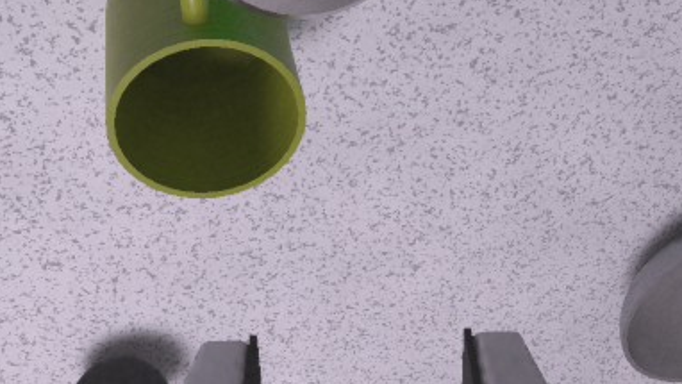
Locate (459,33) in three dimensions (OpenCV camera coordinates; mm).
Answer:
(55, -73, 456)

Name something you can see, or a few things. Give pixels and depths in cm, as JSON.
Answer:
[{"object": "mug", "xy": [199, 93], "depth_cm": 43.9}]

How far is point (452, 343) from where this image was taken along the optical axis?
606 mm

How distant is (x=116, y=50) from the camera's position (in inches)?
14.42

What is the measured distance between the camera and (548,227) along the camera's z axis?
0.554 meters

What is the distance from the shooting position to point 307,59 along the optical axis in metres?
0.451

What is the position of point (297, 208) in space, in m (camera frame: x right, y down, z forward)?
(-0.022, 0.008, 0.510)

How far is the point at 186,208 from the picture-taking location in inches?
19.54

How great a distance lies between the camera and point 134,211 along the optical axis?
492 millimetres

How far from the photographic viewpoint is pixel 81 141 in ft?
1.504

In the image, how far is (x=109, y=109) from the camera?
0.356 m

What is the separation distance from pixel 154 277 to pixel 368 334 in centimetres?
13.5
